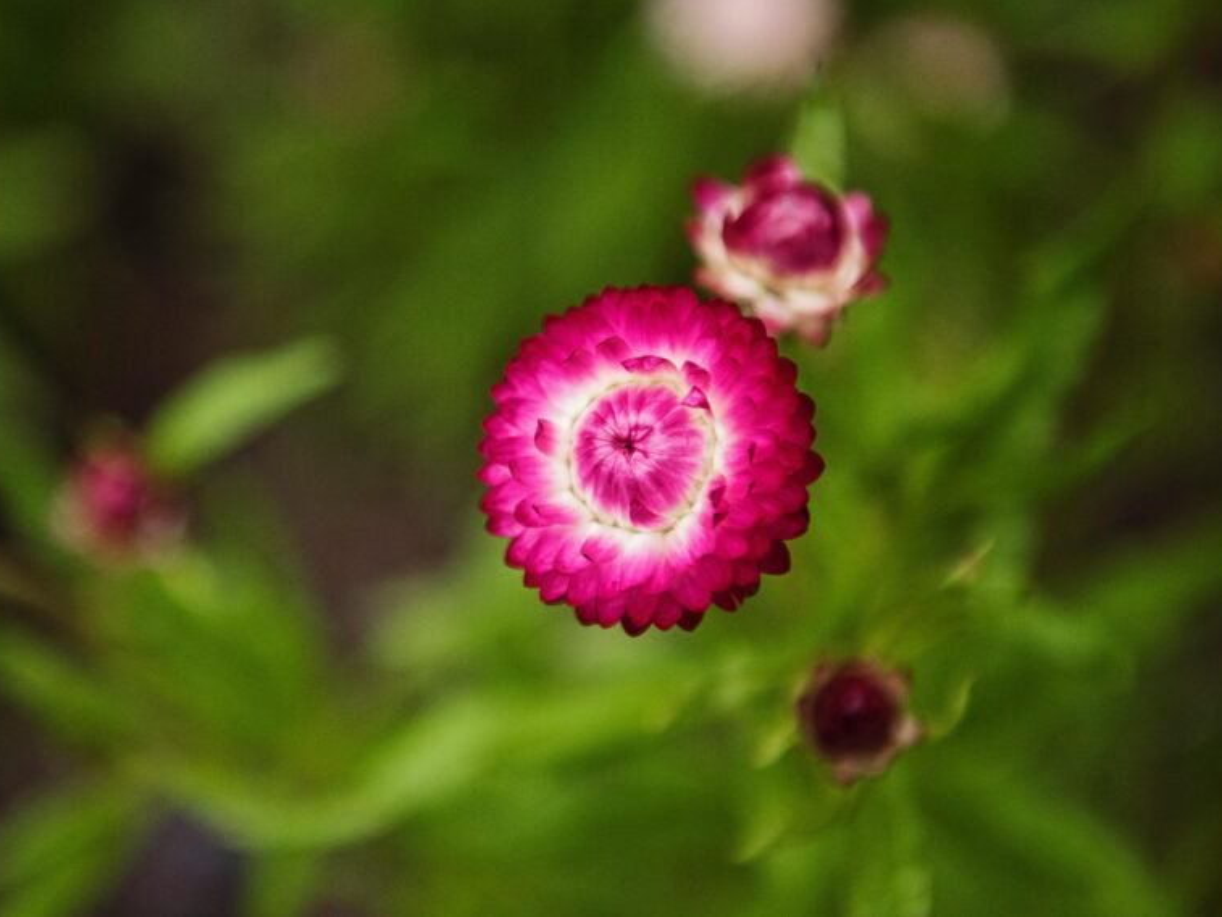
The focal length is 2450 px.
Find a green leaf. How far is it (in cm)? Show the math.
Location: (236, 404)
Opposite edges: (147, 452), (333, 349)
Size in pixels = √((333 - 147)² + (452 - 349)²) = 213 px
Actual size ≈ 3.1 cm
Distance = focal length · actual size / size in pixels = 2450 · 3.1 / 213 = 35.7 cm
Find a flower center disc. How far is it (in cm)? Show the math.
Location: (641, 456)
Opposite edges: (607, 523), (675, 389)
Size in pixels = √((675 - 607)² + (523 - 389)²) = 150 px
Actual size ≈ 1.5 cm
Distance = focal length · actual size / size in pixels = 2450 · 1.5 / 150 = 24.5 cm
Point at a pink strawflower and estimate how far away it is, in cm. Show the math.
Location: (648, 459)
Opposite edges: (598, 622), (694, 294)
Size in pixels = √((694 - 598)² + (622 - 294)²) = 342 px
Actual size ≈ 3.4 cm
Distance = focal length · actual size / size in pixels = 2450 · 3.4 / 342 = 24.4 cm
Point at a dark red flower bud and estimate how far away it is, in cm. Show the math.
Location: (857, 717)
Opposite edges: (824, 664), (887, 764)
Size in pixels = √((887 - 824)² + (764 - 664)²) = 118 px
Actual size ≈ 1.3 cm
Distance = focal length · actual size / size in pixels = 2450 · 1.3 / 118 = 27.0 cm
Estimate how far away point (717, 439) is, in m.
0.245
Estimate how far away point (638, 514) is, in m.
0.243
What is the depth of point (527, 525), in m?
0.247
